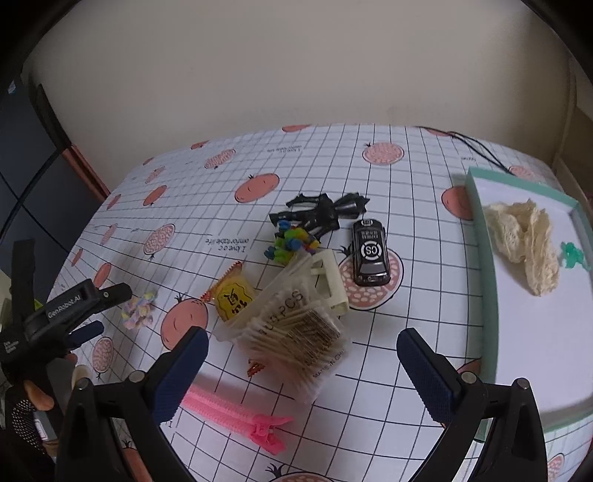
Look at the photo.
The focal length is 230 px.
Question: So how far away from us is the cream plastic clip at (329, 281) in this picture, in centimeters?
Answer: 17.7

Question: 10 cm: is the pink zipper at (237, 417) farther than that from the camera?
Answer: Yes.

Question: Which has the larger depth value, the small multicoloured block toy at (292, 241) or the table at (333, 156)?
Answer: table

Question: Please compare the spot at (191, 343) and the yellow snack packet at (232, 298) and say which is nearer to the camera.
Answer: spot at (191, 343)

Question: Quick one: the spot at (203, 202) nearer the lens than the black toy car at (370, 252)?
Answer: No.

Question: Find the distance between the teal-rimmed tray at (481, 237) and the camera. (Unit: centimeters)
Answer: 17.5

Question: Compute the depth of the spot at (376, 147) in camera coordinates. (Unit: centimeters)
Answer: 31.6

